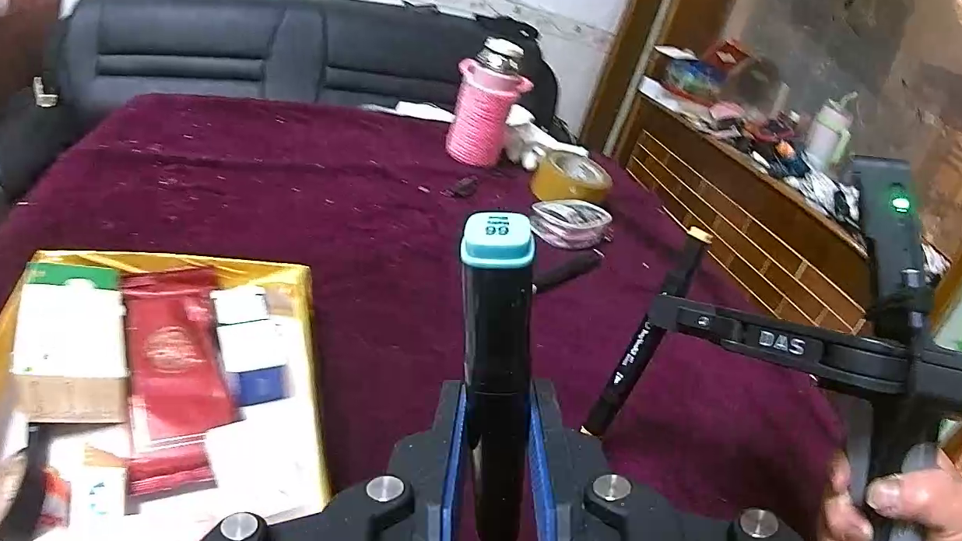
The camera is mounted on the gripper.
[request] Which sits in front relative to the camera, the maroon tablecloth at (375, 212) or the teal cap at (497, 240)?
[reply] teal cap
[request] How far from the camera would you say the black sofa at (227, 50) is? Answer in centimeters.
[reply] 120.3
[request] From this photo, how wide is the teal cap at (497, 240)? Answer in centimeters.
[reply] 1.3
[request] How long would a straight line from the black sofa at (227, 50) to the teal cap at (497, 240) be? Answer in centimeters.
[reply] 155.2
